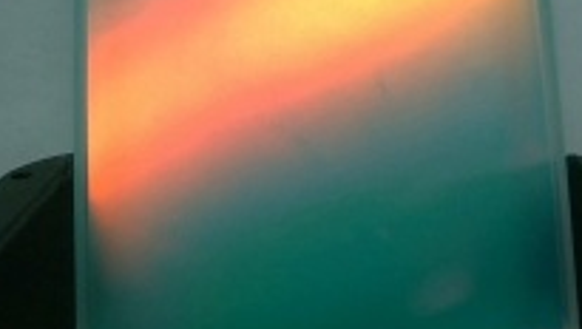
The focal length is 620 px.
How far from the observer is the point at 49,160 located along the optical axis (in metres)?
0.089

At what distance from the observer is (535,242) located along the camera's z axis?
0.290ft

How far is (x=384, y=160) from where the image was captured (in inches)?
3.54

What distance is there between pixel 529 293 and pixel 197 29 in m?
0.061

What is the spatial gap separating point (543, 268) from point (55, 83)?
0.077 m

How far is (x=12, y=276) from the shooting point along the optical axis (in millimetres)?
69

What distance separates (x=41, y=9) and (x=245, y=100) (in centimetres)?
4.3

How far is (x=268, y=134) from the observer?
3.55 inches

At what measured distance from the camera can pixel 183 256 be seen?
0.287 ft

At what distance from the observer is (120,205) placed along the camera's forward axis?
8.8 centimetres

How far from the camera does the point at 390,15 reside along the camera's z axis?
0.303 ft

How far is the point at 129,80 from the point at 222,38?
15 millimetres

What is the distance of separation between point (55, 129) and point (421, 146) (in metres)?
0.054

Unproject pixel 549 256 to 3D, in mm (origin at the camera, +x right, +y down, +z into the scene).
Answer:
(36, 13, 89)

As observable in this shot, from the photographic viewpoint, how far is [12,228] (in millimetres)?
71

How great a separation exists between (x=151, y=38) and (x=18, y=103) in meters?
0.029

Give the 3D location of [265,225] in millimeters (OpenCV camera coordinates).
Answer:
(-4, 9, 88)

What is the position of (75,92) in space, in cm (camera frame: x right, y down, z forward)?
(-3.2, -1.1, 9.1)
